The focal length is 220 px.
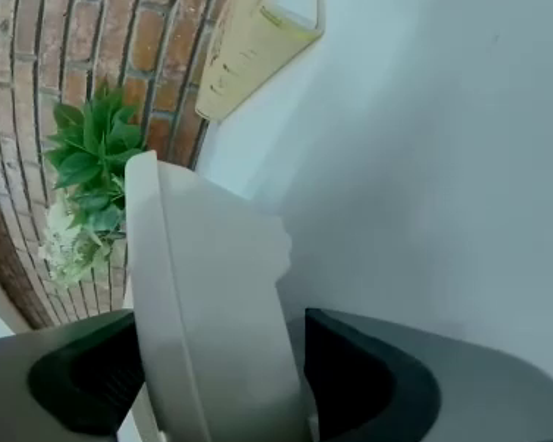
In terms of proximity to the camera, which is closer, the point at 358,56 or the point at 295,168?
the point at 358,56

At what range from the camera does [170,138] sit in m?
0.404

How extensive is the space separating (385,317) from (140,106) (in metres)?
0.469

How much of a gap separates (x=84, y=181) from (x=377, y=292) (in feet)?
1.175

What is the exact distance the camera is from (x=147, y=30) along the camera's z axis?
253 millimetres

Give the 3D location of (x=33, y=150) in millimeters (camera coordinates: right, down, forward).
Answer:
(-527, -151, 288)

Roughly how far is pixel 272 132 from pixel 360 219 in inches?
4.39

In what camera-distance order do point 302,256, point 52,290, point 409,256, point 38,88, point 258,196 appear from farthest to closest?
point 52,290, point 38,88, point 258,196, point 302,256, point 409,256

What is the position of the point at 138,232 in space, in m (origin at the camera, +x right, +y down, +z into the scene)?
(-0.053, 0.005, 0.075)

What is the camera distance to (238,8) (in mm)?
155

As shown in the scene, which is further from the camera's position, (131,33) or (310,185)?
(131,33)

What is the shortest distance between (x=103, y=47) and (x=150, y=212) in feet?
1.354

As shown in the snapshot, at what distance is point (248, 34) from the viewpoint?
13.2 cm

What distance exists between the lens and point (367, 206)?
0.097m

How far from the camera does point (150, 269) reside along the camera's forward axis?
73 millimetres

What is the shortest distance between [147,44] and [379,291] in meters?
0.455

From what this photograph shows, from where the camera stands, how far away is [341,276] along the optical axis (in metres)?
0.105

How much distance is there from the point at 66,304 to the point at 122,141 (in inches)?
38.11

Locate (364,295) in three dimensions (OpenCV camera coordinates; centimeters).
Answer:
(3.8, 3.1, 9.2)

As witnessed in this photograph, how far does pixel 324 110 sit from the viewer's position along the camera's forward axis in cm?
12.4

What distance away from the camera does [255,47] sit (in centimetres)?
14.4

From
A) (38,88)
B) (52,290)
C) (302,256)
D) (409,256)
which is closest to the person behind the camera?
(409,256)

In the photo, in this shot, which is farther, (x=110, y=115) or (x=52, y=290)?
(x=52, y=290)
